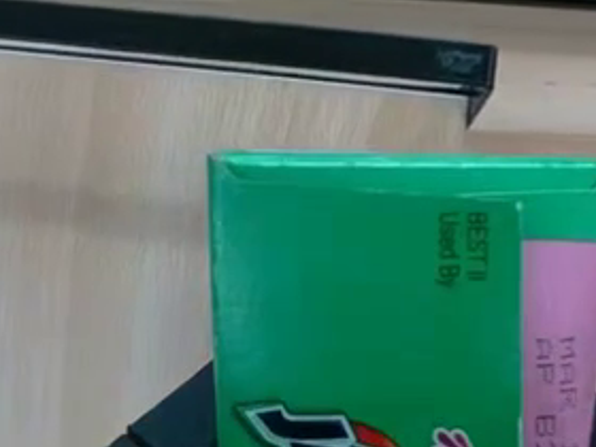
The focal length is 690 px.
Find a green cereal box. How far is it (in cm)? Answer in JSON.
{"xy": [414, 267], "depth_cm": 6.9}
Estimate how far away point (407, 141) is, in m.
0.203
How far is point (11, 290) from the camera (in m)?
0.208
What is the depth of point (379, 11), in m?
0.359
